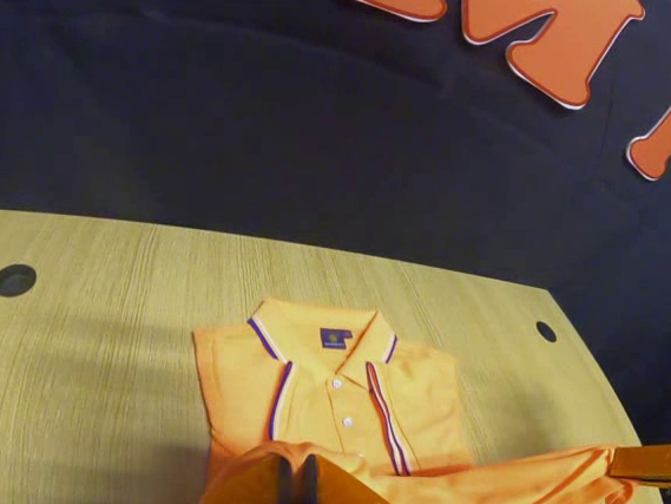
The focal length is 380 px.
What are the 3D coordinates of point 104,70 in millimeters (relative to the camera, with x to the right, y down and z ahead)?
(-233, -232, 303)

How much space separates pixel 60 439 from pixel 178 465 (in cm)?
10.8

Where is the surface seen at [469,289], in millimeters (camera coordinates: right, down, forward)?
(247, 72, 657)

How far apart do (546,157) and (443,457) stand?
459mm

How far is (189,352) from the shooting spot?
34.9 centimetres

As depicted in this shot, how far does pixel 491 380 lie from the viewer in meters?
0.464

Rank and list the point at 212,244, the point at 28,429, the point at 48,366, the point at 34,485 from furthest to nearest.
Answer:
the point at 212,244, the point at 48,366, the point at 28,429, the point at 34,485

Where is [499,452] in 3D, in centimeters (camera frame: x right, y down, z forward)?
(20.2, 25.6, 35.5)

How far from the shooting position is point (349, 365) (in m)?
0.396

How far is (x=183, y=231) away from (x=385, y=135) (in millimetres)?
317

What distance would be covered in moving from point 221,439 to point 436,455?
219mm

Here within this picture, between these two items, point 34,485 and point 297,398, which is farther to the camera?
point 297,398

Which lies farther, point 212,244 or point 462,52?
point 212,244

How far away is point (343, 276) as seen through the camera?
554 millimetres

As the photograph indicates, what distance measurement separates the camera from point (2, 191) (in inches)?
14.65

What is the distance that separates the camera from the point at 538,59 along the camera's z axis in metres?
0.351

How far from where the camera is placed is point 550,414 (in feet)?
1.442

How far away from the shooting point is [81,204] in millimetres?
431

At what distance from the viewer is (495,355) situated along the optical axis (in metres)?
0.516

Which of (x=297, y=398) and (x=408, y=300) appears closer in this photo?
(x=297, y=398)

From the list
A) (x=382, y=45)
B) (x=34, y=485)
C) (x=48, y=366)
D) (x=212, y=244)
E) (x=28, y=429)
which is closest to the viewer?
(x=34, y=485)

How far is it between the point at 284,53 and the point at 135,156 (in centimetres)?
22.1

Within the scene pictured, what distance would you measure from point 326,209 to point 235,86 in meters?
0.227
